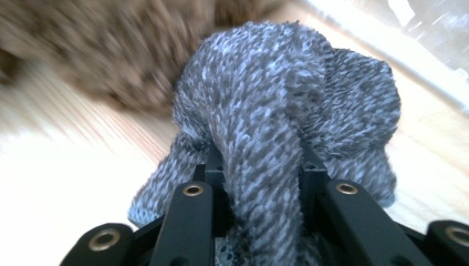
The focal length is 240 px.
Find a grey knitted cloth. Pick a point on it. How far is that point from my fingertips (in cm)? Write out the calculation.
Where the fingertips would meet: at (253, 146), depth ~ 11.2 cm
Grey knitted cloth: at (274, 90), depth ~ 7.6 cm
Ahead = object depth - fingertip depth = 7.6 - 11.2 = -3.6 cm
Right of the fingertips ~ 0.4 cm
Down from the fingertips ~ -2.0 cm
Straight-line distance = sqrt(ahead**2 + right**2 + down**2) = sqrt((-3.6)**2 + 0.4**2 + (-2.0)**2) = 4.1 cm
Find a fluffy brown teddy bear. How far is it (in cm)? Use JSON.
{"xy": [117, 45], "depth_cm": 10.7}
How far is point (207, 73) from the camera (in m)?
0.084
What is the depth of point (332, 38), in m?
0.163
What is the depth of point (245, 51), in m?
0.083
